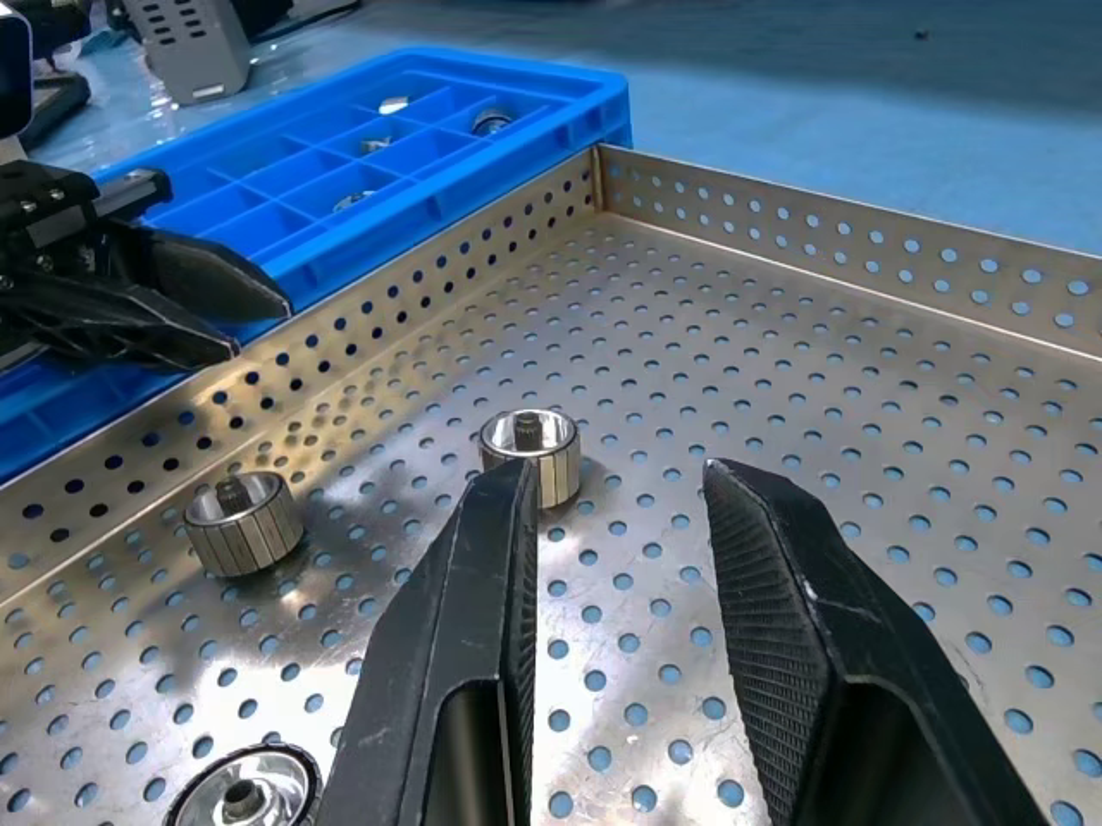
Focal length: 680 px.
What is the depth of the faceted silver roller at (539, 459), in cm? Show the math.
Actual size ≈ 3.4 cm
Opposite edges: (482, 459), (581, 459)
Size in pixels = 581 - 482 = 99 px
Distance = focal length × actual size / size in pixels = 680 × 3.4 / 99 = 23.4 cm
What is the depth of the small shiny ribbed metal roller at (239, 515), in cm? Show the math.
Actual size ≈ 3.5 cm
Opposite edges: (222, 480), (265, 566)
Size in pixels = √((265 - 222)² + (566 - 480)²) = 96 px
Distance = focal length × actual size / size in pixels = 680 × 3.5 / 96 = 24.8 cm
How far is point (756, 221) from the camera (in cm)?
33.0
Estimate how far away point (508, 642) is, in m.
0.063
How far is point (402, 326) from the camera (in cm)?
33.5
